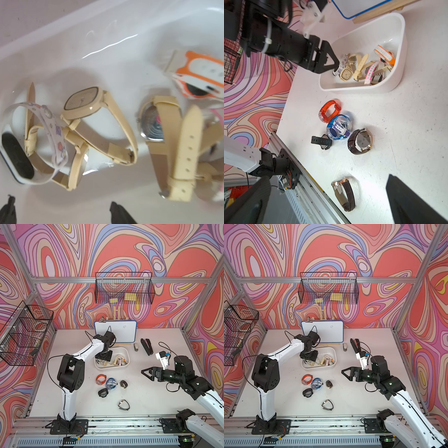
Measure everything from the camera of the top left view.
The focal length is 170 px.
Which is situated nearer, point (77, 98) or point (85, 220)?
point (77, 98)

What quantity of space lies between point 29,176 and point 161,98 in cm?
12.8

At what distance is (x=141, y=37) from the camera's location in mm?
153

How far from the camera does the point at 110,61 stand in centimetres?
15.2

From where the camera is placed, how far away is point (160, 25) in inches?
6.04

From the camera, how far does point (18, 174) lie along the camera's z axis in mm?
134

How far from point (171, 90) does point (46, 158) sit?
12.8cm

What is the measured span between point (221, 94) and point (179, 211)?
0.093 meters

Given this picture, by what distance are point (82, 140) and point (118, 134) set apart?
0.038m

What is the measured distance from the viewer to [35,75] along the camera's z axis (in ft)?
0.466

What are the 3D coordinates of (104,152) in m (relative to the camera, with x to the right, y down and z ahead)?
(-0.007, 0.034, 0.155)

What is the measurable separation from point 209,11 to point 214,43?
0.073 ft

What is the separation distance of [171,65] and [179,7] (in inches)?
1.72

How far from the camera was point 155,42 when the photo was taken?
0.156 meters

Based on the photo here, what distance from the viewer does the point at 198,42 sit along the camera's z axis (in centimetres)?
16.1

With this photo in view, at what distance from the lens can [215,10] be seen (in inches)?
6.22

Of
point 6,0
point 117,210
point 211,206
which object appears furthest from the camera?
point 211,206

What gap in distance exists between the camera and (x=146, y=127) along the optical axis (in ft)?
0.557

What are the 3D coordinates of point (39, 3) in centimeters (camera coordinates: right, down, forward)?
(-5.9, -8.4, 13.3)

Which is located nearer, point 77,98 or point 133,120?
point 77,98

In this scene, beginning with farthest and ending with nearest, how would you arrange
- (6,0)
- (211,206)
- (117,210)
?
(211,206) → (6,0) → (117,210)

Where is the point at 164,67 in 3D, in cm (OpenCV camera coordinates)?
(4.0, -3.4, 16.2)

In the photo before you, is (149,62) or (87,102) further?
(149,62)
